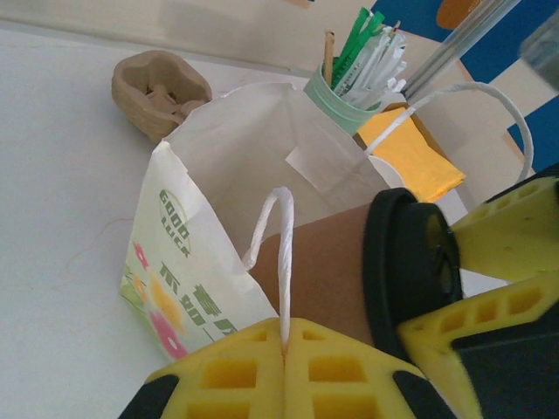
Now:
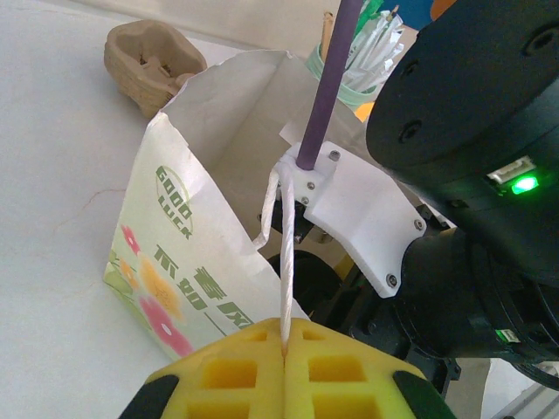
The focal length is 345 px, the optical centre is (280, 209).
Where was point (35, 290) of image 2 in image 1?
[51, 323]
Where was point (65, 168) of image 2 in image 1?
[78, 201]
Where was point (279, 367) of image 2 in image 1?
on the gripper
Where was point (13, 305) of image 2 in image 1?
[31, 338]
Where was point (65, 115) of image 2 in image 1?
[76, 148]
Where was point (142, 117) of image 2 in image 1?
[150, 145]
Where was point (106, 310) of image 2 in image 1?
[119, 339]
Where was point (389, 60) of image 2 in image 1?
[392, 79]
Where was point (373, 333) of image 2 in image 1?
hidden
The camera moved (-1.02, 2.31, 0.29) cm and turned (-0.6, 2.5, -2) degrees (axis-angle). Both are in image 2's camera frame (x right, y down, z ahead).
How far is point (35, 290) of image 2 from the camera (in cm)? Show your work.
In image 1: (51, 323)
Lens distortion: small
Without the rotation = (51, 323) rotated by (0.6, -2.5, 2) degrees = (26, 314)
Disparity in y = 314 - 290 = 24 px
Pixels from centre = 314 - 209 = 105 px
Depth = (focal length * move down - pixels from centre * move ahead) / disparity = (345 * 2.31 - 105 * 0.29) / 24 = (796.95 - 30.45) / 24 = 766.5 / 24 = 31.9 cm
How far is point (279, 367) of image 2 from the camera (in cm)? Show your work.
In image 1: it moves with the camera, so can't triangulate
Estimated depth: about 6.6 cm
